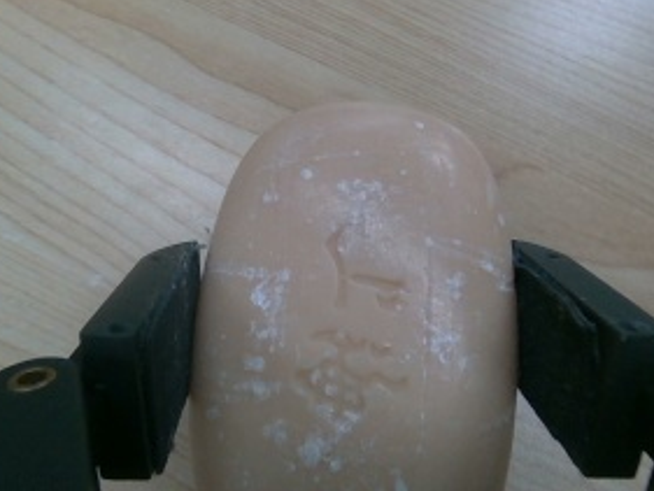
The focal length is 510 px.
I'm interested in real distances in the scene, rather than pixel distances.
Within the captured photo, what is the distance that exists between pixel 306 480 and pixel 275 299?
26 millimetres

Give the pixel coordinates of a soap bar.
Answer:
(352, 322)

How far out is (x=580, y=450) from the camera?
0.237ft

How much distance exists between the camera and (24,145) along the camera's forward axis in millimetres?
138

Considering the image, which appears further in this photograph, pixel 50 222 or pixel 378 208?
pixel 50 222

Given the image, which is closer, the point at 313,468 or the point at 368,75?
the point at 313,468

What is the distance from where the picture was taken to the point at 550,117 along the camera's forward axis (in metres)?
0.151

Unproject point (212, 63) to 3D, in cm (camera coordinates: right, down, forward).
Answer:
(-3.4, -5.4, 15.1)

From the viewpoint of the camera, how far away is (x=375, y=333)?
7.3cm

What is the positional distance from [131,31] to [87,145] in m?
0.041

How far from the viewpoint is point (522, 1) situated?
16.5 centimetres

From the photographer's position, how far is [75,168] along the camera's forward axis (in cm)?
13.7

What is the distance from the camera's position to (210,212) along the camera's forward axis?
0.443 feet

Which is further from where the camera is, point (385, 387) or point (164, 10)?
point (164, 10)

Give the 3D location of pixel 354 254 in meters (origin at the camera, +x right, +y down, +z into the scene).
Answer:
(0.004, 0.001, 0.077)

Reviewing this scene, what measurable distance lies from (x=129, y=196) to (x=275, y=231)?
72 mm

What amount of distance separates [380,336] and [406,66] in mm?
107

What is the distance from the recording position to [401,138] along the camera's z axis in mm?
87
